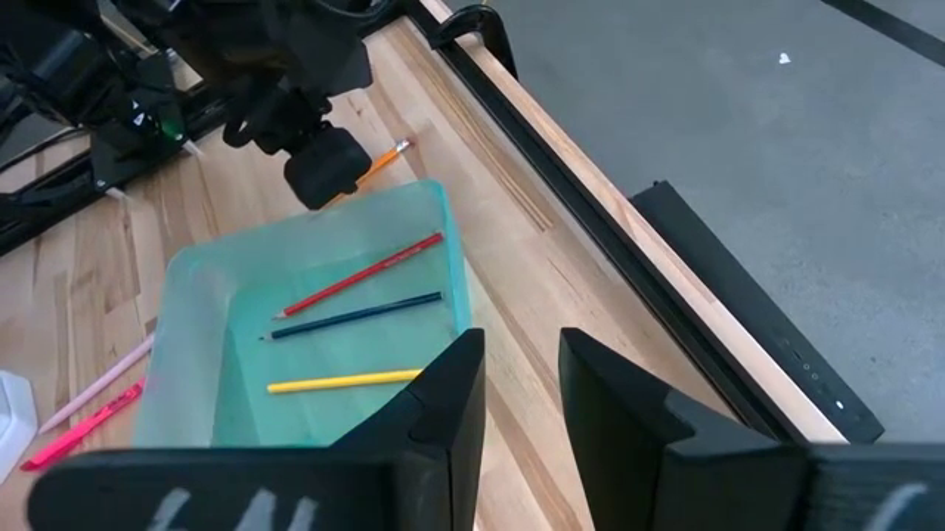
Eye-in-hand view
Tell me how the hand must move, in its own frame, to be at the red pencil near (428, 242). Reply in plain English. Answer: Move the gripper 2.4in to the left, 3.1in down and 12.7in forward.
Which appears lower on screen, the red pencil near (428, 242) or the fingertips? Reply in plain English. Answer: In the photo, the fingertips appear lower than the red pencil near (428, 242).
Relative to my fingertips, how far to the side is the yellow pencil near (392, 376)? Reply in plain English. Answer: Close to 3.3in to the left.
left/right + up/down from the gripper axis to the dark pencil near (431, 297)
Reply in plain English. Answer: Shift 2.1in to the left and 4.5in down.
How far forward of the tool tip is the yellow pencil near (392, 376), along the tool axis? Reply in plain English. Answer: 9.3in.
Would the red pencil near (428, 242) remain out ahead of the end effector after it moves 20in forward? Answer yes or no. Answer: no
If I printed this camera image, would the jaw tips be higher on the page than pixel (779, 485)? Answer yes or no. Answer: Yes.
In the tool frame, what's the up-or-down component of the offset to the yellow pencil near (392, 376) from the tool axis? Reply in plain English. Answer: Jog 6.5in down.
